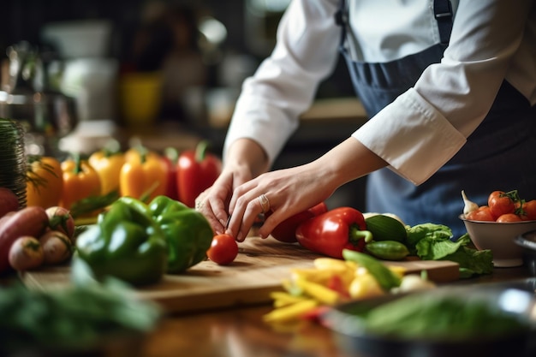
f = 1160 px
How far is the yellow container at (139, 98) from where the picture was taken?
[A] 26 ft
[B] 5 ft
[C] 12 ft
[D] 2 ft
[C]
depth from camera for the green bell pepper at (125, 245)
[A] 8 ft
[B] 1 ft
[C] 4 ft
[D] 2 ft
[C]
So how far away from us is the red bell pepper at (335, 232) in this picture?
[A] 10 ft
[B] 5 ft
[B]
